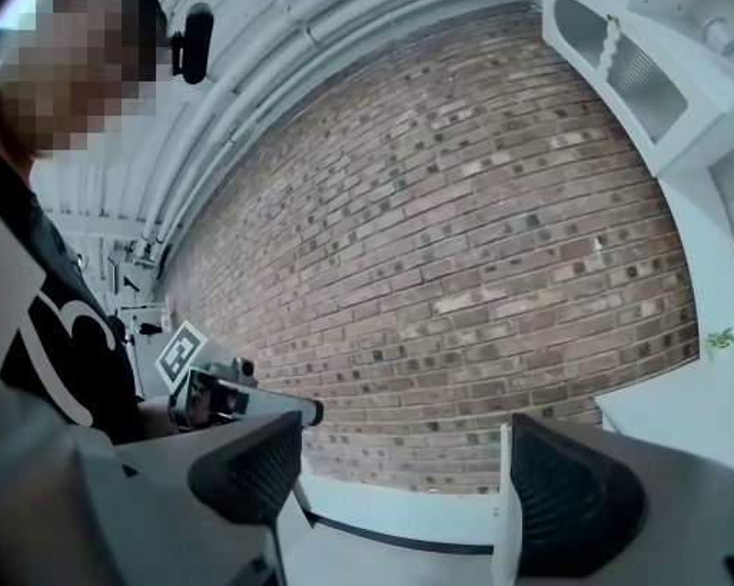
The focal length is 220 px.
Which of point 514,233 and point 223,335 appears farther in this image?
point 223,335

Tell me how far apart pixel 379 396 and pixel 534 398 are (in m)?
0.543

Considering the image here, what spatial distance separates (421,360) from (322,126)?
1.210 meters

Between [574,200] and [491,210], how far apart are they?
266mm

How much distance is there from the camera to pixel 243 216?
130.6cm

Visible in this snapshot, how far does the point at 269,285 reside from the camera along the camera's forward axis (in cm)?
112.3

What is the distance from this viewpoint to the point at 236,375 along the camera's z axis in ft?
0.742

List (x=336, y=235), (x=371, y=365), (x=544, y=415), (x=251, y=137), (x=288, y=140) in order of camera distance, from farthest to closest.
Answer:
(x=251, y=137) → (x=288, y=140) → (x=336, y=235) → (x=371, y=365) → (x=544, y=415)

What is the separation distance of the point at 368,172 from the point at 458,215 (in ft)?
1.368

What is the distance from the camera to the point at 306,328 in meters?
0.972

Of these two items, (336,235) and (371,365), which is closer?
(371,365)

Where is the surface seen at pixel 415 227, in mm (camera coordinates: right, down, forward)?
(163, -226, 718)

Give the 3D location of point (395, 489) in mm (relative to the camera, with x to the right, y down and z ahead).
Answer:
(98, 849, 717)

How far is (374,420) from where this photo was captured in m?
0.780

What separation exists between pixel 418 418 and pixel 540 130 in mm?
1097

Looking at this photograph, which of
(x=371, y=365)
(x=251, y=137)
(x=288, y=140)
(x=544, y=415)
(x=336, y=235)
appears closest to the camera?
(x=544, y=415)

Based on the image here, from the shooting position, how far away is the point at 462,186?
0.636m

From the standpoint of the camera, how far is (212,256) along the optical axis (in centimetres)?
155.4

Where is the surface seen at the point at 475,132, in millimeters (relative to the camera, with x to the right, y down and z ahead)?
(360, -577, 610)

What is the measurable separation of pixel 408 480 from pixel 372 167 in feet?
4.235

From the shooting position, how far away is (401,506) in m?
0.681

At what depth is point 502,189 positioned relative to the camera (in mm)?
569

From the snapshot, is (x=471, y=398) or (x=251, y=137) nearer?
(x=471, y=398)
